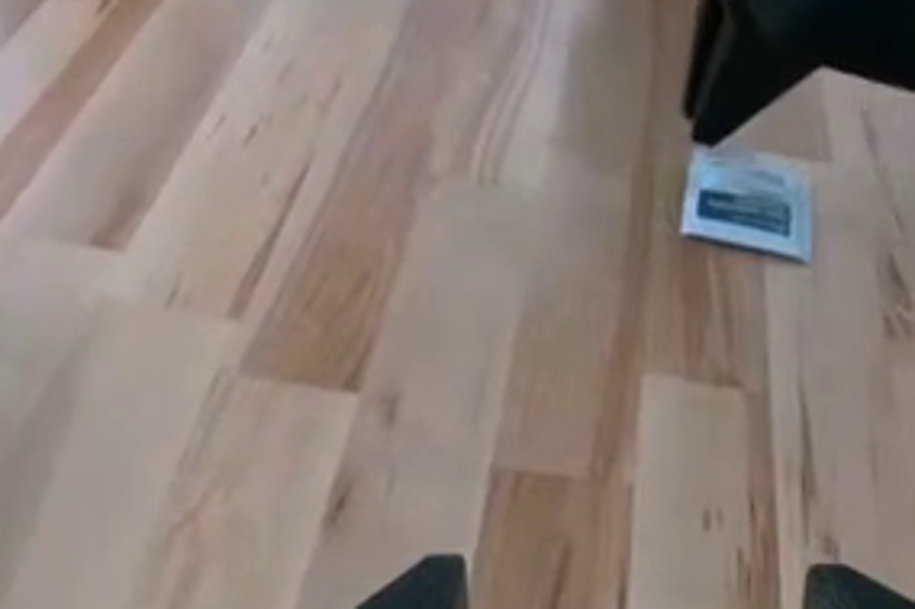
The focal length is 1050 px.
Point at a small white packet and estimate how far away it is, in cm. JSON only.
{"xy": [742, 191], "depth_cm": 42.5}
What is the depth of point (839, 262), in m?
0.41
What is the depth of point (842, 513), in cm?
32.4
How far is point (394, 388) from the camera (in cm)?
33.1
